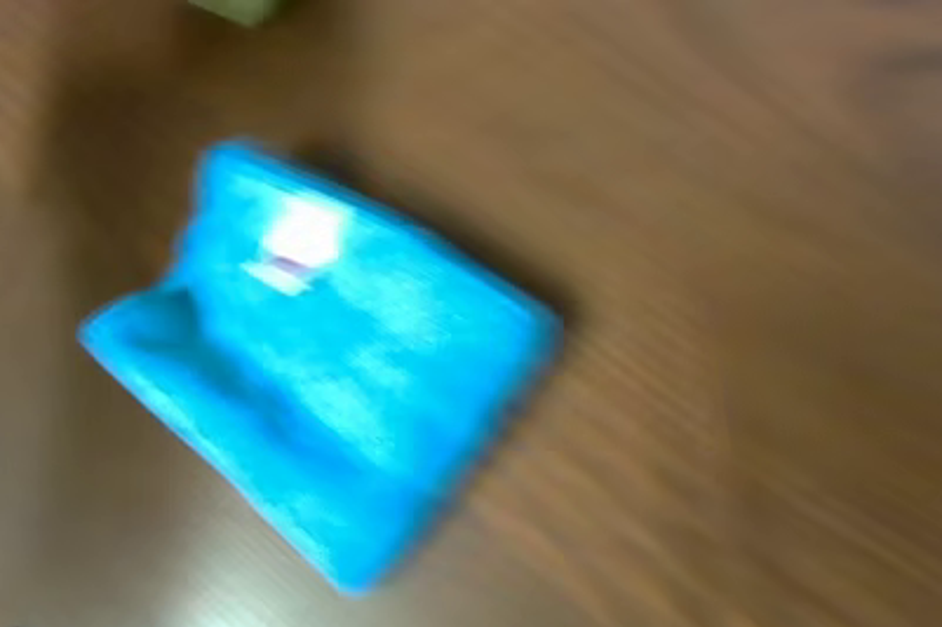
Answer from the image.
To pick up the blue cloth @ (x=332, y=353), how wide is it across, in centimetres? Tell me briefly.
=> The true width of the blue cloth @ (x=332, y=353) is 15.0 centimetres.
